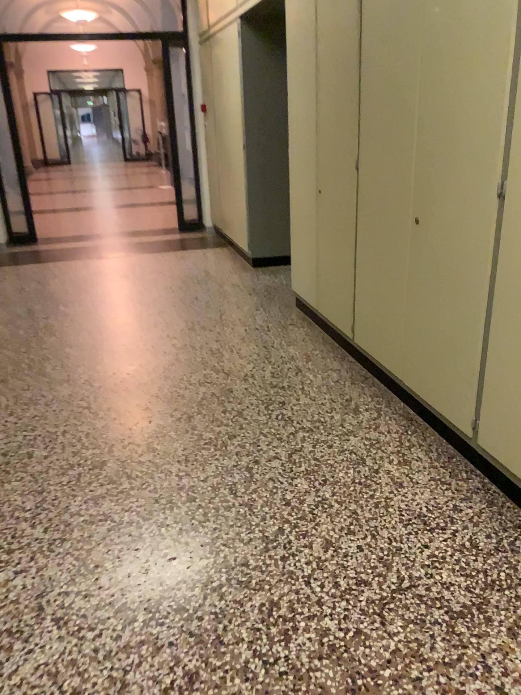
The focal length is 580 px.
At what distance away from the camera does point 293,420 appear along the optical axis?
2.88m

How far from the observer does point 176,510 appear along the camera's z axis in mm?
2275

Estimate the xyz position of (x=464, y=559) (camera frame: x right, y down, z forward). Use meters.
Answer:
(0.69, 0.74, 1.95)

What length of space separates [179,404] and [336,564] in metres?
1.40

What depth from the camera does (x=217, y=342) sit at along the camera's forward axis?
154 inches

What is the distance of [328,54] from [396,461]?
2.26 meters

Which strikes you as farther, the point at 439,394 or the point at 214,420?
the point at 214,420

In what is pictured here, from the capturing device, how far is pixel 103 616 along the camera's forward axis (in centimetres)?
180

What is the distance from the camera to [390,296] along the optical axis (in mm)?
2889

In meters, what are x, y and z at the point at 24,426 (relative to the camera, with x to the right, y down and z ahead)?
(-1.20, 0.44, 2.94)

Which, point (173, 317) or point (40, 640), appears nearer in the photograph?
point (40, 640)

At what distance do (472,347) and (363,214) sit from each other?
1.11m

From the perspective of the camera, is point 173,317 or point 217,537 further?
point 173,317

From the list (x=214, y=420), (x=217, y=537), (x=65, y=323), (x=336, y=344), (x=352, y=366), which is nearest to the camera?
(x=217, y=537)

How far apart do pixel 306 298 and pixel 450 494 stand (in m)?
2.19

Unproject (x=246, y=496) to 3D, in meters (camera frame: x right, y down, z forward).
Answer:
(-0.05, 0.63, 2.34)

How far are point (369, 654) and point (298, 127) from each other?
3.19 metres

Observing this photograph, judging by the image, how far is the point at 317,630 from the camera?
5.66 feet

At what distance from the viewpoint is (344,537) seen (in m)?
2.08

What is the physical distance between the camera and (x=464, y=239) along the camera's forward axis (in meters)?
2.22

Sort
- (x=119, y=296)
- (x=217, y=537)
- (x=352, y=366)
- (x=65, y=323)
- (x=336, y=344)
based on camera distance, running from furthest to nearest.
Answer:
(x=119, y=296), (x=65, y=323), (x=336, y=344), (x=352, y=366), (x=217, y=537)

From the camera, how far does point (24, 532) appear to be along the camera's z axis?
7.15 feet

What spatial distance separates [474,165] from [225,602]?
1733 mm
